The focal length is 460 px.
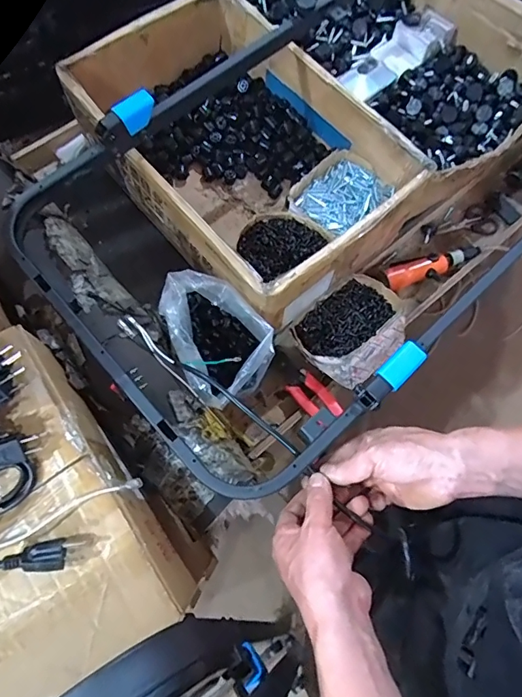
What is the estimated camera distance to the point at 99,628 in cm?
40.6

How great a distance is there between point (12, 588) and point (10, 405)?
0.167 metres

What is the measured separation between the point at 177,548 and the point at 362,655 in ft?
0.824

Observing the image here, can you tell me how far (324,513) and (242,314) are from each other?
29.3cm

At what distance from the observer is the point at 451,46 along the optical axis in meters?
0.894

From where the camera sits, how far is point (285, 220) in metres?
0.762

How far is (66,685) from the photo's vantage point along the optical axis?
38.7 centimetres

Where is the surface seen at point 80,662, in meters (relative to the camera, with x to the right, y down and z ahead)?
(-0.153, 0.266, 0.394)

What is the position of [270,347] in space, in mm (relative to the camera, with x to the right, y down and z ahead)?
(12, -2, 632)

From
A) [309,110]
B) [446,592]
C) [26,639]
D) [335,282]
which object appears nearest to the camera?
[26,639]

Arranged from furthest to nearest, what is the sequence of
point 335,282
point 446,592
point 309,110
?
point 309,110
point 335,282
point 446,592

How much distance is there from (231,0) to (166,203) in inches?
16.99

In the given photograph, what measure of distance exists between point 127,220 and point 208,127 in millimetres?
231

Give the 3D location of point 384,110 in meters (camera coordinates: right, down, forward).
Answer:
(0.232, -0.448, 0.858)

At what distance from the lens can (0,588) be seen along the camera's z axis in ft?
1.362

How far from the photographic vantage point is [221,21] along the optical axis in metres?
0.850

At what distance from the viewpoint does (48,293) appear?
0.538 metres

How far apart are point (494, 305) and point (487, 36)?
3.110 feet

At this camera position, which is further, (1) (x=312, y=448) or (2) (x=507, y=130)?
(2) (x=507, y=130)

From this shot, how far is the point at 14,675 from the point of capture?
1.298ft

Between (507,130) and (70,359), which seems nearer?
(70,359)

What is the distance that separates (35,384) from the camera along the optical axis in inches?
18.29

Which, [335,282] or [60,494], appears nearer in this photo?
[60,494]
